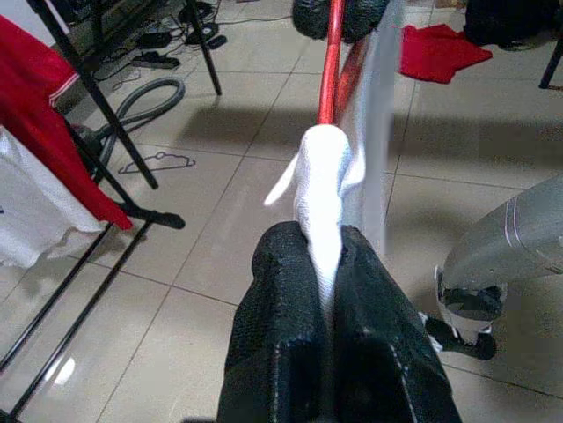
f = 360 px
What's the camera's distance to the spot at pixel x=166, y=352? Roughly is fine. 37 in
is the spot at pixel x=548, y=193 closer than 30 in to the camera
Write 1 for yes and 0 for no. 1
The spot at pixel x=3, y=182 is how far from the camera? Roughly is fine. 30 in
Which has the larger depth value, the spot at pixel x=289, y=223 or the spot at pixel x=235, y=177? the spot at pixel x=235, y=177
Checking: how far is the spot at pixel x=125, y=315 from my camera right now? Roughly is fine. 40 in
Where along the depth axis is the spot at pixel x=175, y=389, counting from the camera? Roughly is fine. 34 in
